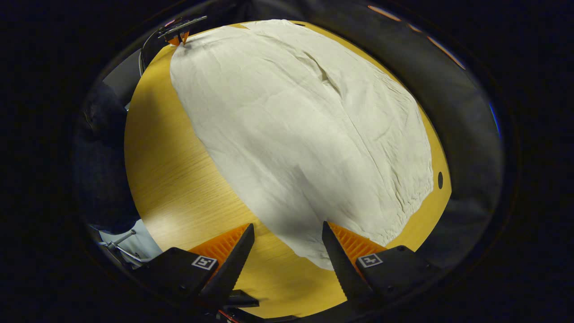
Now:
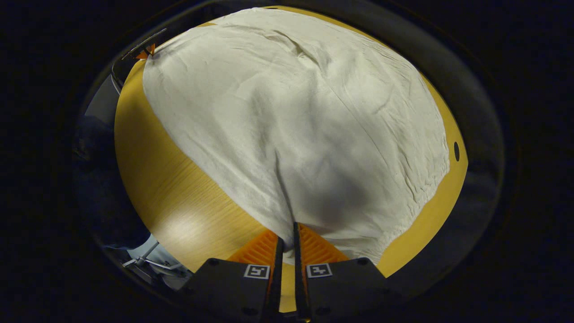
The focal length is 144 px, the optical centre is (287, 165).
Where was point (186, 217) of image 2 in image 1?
[193, 209]
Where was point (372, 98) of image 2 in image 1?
[375, 127]
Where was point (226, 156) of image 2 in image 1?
[254, 156]
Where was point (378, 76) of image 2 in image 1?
[383, 109]
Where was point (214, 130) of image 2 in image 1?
[246, 131]
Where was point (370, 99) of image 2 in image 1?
[374, 127]
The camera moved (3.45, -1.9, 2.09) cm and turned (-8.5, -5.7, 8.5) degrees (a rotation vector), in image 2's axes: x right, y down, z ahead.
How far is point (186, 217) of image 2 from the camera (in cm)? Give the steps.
Same point in image 1: (193, 209)
Lens distortion: too large to triangulate
Depth by eye ≈ 12.9 cm
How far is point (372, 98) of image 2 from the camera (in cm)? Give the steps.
Same point in image 1: (375, 127)
Lens distortion: too large to triangulate
Depth by eye ≈ 13.0 cm
